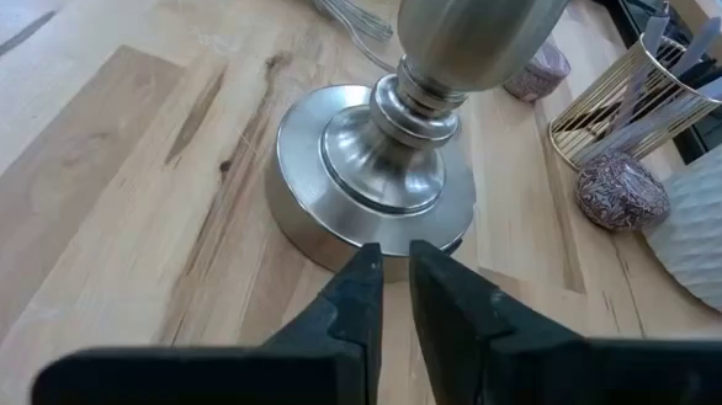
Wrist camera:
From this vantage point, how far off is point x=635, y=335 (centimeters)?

25.8 centimeters

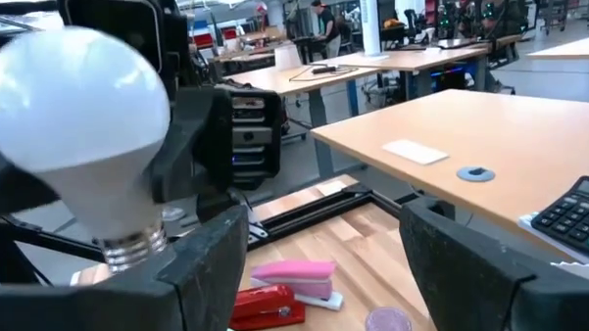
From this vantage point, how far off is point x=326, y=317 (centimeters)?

49.9 centimeters

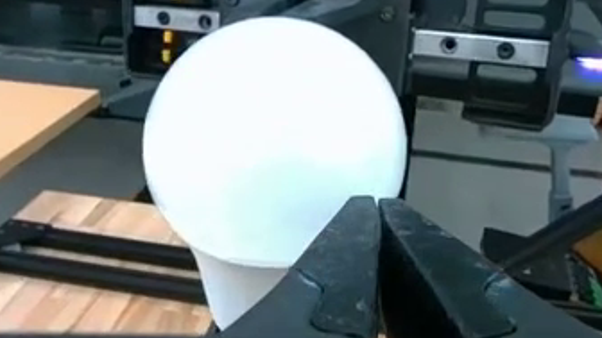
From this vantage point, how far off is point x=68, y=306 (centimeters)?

66.4 centimeters

